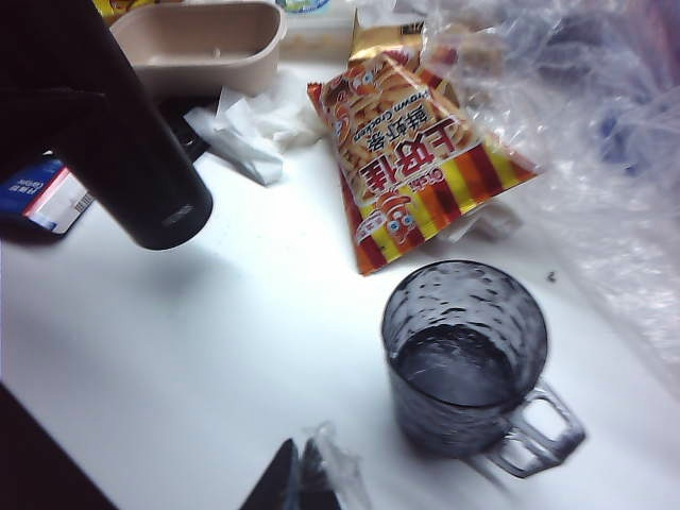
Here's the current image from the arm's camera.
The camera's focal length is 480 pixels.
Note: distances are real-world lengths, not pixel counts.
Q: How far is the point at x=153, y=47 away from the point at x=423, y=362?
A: Approx. 45.4cm
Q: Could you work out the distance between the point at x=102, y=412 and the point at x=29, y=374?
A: Approx. 7.0cm
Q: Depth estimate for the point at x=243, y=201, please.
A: Approx. 42.1cm
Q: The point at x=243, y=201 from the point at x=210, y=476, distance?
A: Approx. 22.1cm
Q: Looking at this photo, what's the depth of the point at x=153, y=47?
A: Approx. 53.3cm
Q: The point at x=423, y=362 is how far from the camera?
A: Approx. 30.8cm
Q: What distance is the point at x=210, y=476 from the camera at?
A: Approx. 29.1cm
